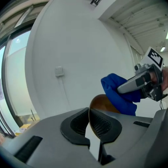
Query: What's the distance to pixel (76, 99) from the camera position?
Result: approximately 0.536 meters
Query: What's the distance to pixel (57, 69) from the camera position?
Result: approximately 0.433 meters
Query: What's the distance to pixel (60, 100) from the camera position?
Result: approximately 0.479 meters
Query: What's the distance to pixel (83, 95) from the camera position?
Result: approximately 0.562 meters
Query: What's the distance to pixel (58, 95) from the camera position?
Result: approximately 0.473 meters
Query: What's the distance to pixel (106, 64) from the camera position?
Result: approximately 0.659 meters
